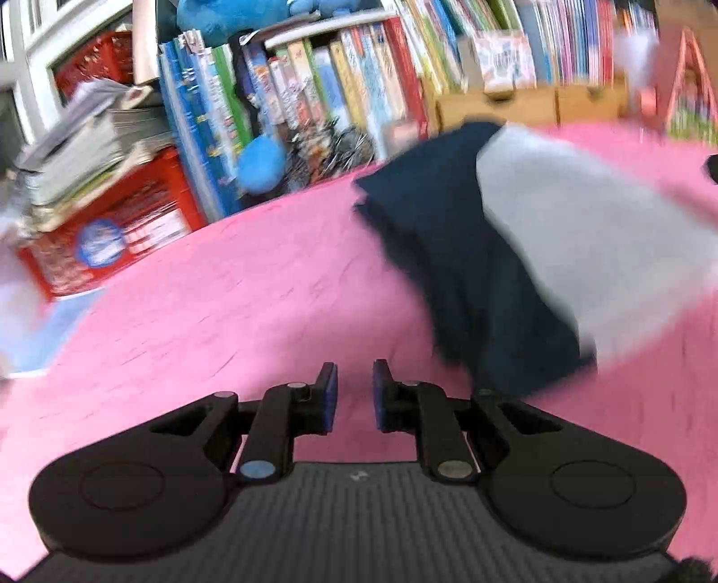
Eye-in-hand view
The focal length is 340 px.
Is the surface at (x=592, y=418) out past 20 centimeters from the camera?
no
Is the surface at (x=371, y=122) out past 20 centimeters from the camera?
yes
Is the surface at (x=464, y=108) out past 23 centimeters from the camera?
yes
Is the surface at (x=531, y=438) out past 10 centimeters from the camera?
no
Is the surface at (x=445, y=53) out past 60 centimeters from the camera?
no
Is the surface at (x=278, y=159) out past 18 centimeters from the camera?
yes
